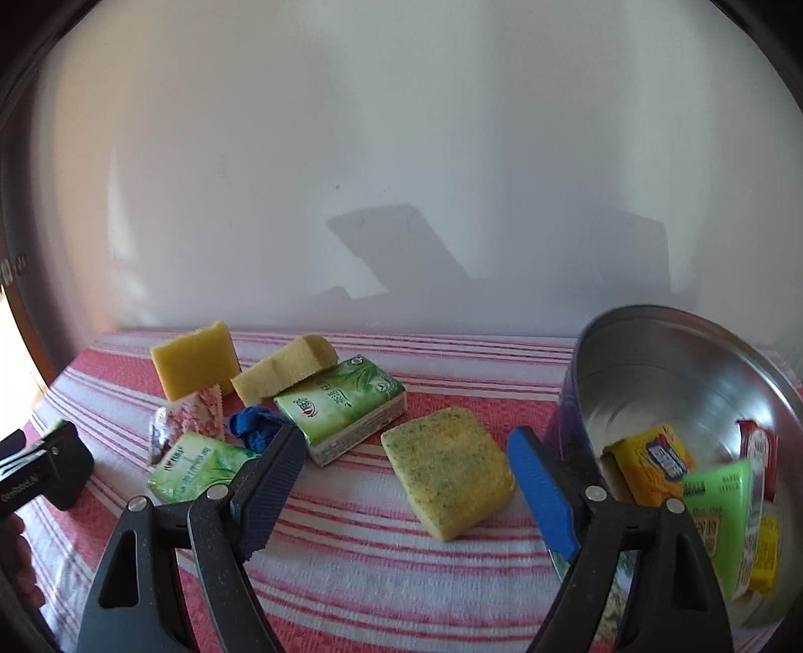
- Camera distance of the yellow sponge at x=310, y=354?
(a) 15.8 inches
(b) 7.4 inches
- (b)
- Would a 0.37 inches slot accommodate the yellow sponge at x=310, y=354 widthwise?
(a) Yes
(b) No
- (b)
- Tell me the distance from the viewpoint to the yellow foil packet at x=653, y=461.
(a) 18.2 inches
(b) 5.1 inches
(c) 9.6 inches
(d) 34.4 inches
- (b)
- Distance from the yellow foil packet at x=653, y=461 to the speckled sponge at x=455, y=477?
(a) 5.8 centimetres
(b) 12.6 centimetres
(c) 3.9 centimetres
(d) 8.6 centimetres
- (b)
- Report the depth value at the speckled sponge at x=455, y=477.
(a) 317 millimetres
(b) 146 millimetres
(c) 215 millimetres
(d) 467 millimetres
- (b)
